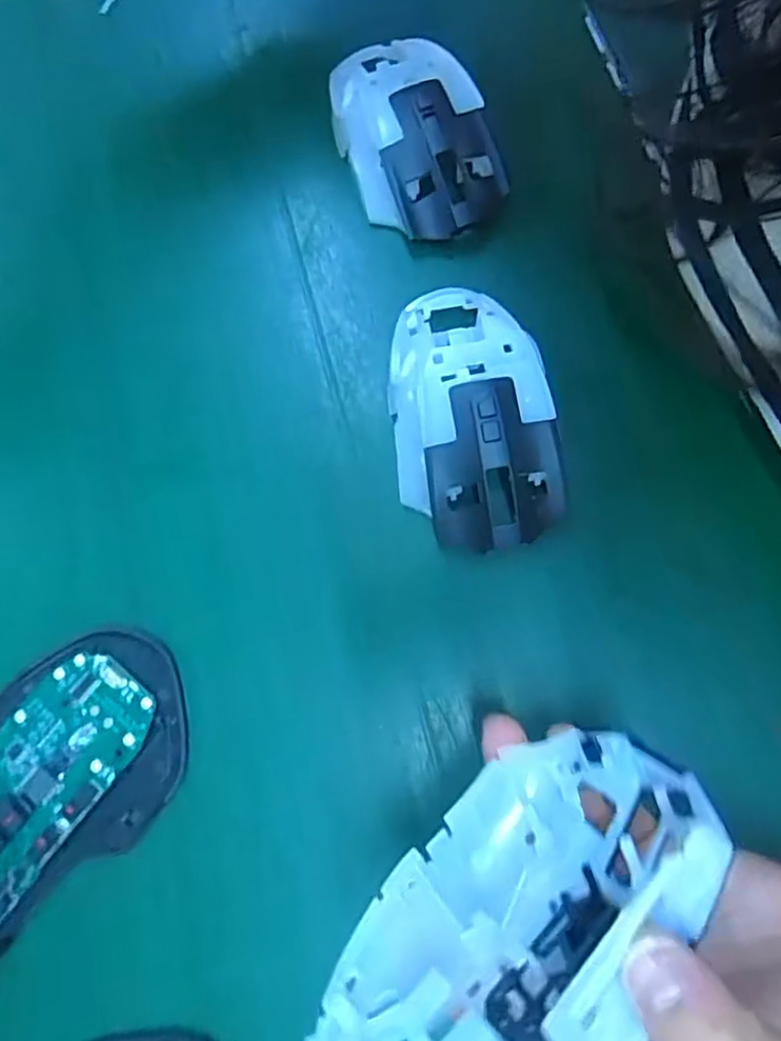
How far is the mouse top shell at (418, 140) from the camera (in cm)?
32.9
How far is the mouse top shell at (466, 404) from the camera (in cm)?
28.7
